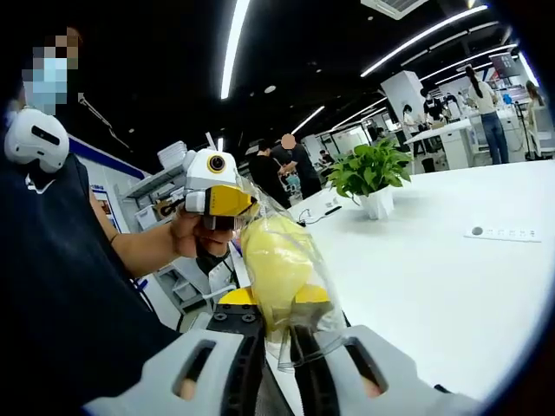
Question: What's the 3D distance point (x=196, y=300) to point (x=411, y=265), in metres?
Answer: 2.614

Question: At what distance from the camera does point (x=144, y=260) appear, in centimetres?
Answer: 27.1

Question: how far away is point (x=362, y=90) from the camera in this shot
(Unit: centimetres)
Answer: 433.8

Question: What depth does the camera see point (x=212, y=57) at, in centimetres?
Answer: 163.7

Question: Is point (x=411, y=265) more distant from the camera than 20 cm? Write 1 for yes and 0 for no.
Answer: 1

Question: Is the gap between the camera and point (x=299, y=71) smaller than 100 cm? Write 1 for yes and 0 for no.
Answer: 0

